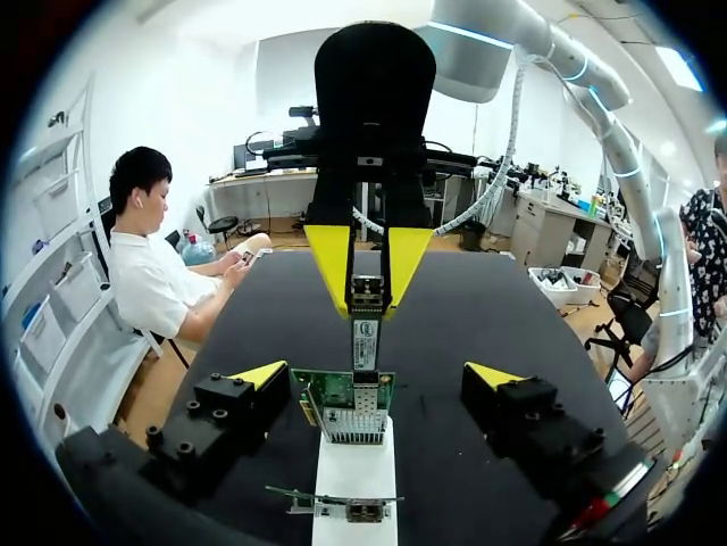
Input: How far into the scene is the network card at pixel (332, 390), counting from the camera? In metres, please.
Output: 0.148
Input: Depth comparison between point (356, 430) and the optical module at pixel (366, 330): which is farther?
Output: point (356, 430)
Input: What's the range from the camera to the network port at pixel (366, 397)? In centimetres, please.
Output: 14.6
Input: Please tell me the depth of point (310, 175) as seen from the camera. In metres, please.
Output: 2.092
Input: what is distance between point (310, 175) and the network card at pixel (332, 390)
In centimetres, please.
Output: 228.9
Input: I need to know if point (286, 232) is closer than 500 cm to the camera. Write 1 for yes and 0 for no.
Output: 1
